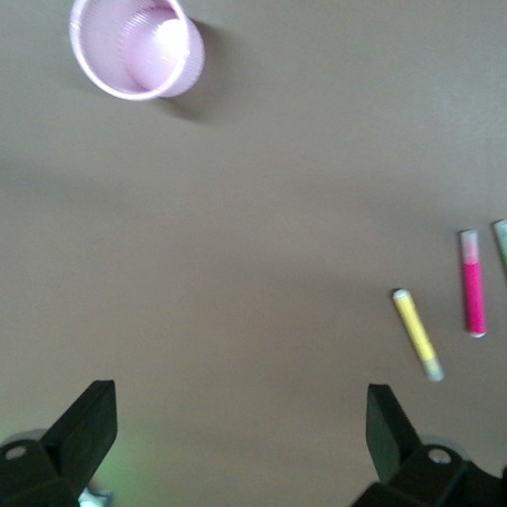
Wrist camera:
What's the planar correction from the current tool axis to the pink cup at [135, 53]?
You'd move 11.7 centimetres left and 22.6 centimetres up.
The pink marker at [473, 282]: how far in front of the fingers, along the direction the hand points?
31.7 centimetres.
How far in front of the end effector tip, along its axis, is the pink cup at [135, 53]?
26.1 centimetres forward.
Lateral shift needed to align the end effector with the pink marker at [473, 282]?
Should be 24.2 centimetres right.
